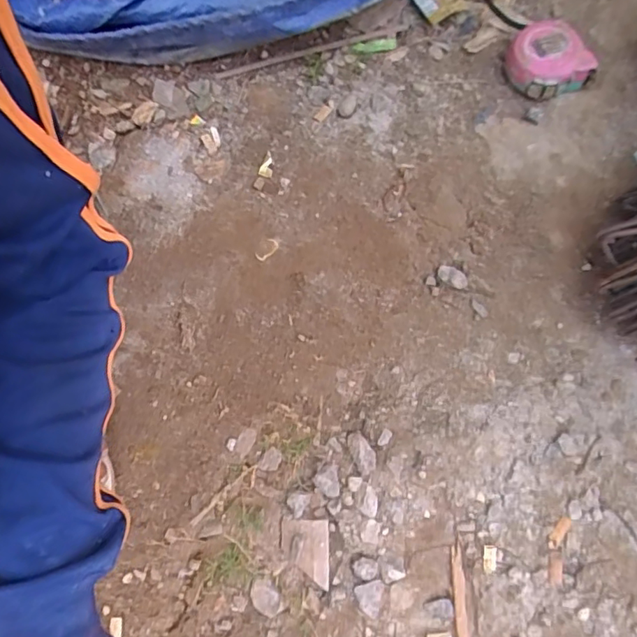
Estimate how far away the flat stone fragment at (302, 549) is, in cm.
46.2
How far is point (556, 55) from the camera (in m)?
0.570
